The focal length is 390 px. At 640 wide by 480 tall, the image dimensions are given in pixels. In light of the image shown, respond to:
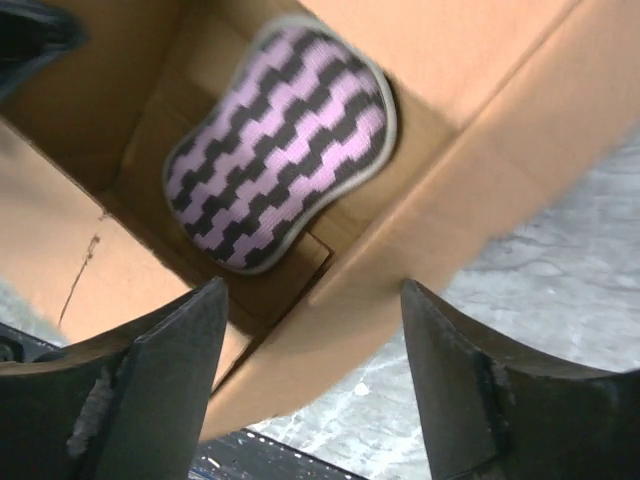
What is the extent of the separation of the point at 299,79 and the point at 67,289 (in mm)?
148

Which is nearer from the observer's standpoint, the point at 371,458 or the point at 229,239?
the point at 229,239

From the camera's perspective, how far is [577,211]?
20.6cm

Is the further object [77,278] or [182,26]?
[182,26]

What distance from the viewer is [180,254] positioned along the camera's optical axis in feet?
0.803

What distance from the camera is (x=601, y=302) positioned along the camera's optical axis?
8.37 inches

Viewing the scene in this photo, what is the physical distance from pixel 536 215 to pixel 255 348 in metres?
0.163

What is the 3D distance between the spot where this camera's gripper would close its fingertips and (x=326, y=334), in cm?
3.3

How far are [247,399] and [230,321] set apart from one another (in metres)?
0.047

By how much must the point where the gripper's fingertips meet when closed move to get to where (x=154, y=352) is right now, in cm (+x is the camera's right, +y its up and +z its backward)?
(-3.4, -0.8, 6.0)

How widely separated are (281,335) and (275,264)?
8.8 cm

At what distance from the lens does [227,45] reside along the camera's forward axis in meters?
0.217

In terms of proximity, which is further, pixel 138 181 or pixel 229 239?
pixel 138 181

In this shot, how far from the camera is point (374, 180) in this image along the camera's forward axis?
0.208 metres

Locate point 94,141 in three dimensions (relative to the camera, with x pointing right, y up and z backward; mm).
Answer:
(-133, 55, -222)

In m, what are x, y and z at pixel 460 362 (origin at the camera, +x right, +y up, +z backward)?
(0.028, -0.027, -0.083)

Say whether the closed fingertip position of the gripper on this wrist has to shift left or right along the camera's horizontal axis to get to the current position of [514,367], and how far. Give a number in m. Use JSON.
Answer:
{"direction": "right", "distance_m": 0.038}

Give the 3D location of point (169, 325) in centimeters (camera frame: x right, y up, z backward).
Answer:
(-3.9, -2.2, -9.8)

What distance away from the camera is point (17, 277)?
19.0 centimetres

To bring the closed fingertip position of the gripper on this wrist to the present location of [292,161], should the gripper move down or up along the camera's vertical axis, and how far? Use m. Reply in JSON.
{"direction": "up", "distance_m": 0.058}

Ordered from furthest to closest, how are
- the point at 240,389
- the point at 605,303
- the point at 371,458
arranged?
1. the point at 371,458
2. the point at 605,303
3. the point at 240,389

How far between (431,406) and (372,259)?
54 millimetres

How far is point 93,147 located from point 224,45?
95 millimetres

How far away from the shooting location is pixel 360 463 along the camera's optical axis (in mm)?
287

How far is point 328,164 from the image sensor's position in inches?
7.93

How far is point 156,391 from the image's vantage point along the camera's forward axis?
0.090 meters

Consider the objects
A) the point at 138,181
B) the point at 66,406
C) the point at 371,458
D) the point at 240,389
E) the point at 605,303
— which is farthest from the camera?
the point at 371,458
